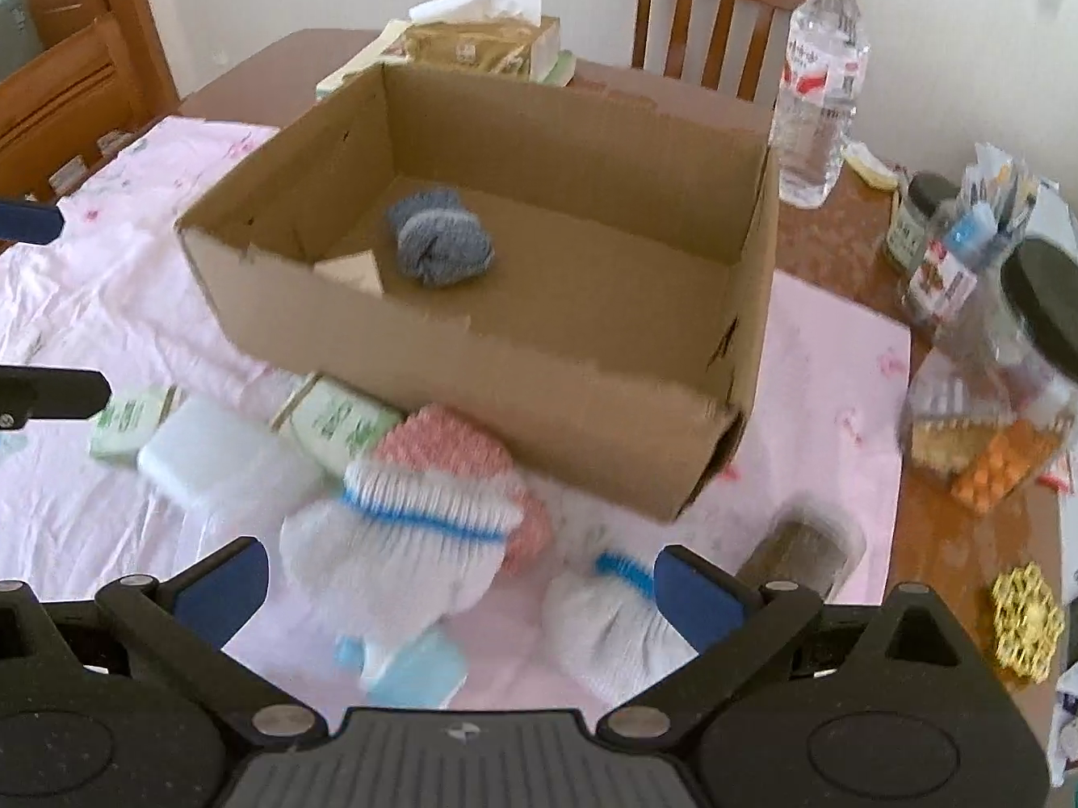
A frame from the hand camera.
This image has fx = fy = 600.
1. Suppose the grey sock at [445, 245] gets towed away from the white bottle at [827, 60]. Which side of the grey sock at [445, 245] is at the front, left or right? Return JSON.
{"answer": "left"}
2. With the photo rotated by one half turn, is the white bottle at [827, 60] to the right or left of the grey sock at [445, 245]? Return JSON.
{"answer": "left"}
